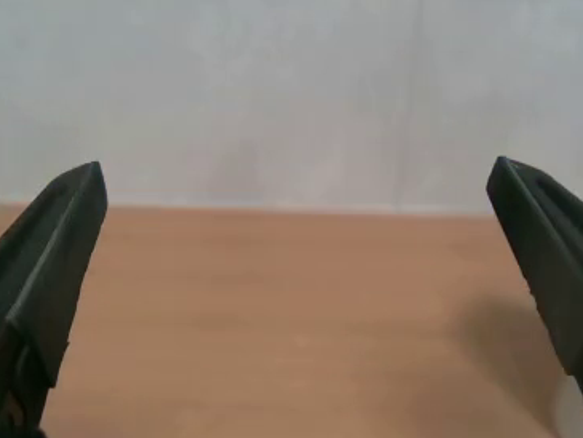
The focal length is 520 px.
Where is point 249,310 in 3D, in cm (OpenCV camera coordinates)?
(-5.9, 13.0, 73.2)

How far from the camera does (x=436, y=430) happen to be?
1.871 feet

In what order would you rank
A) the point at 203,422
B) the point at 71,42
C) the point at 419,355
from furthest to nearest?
the point at 71,42, the point at 419,355, the point at 203,422

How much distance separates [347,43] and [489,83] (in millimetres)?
263

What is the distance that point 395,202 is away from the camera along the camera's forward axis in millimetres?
1023

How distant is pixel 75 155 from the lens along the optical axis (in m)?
0.923

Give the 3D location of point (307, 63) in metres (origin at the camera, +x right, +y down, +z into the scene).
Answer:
(0.028, -0.271, 0.890)

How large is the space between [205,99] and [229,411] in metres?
0.551

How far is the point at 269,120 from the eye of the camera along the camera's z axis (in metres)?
0.937

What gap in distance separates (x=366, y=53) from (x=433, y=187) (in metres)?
0.295

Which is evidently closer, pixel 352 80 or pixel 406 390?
pixel 406 390

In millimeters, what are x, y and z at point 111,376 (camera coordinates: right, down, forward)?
(-218, 191, 617)

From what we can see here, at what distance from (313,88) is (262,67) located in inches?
3.84

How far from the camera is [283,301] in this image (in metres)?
0.757

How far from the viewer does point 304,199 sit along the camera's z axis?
3.330 ft

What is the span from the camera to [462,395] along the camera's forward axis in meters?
0.616

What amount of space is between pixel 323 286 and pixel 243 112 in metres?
0.353

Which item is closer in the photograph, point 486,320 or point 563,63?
point 486,320

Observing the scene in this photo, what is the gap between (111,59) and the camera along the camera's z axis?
0.878 meters

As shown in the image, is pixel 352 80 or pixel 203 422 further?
pixel 352 80

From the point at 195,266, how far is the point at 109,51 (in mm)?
404

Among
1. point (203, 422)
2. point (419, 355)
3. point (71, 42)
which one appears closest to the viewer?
point (203, 422)

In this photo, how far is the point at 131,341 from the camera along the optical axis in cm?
66.9
